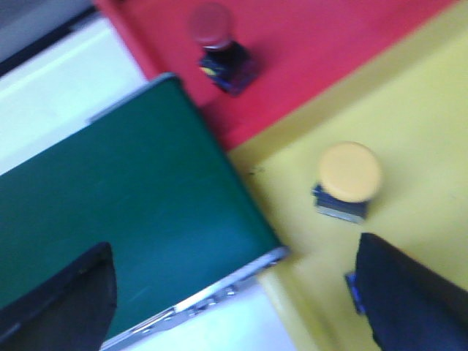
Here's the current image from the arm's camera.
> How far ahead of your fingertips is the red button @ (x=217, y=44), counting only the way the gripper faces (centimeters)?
19 cm
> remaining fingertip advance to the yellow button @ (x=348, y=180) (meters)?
0.09 m
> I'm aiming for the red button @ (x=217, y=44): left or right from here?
left
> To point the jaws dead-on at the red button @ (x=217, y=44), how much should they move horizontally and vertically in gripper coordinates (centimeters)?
1 cm left / 6 cm up
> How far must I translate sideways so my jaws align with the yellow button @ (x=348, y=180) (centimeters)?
6 cm right
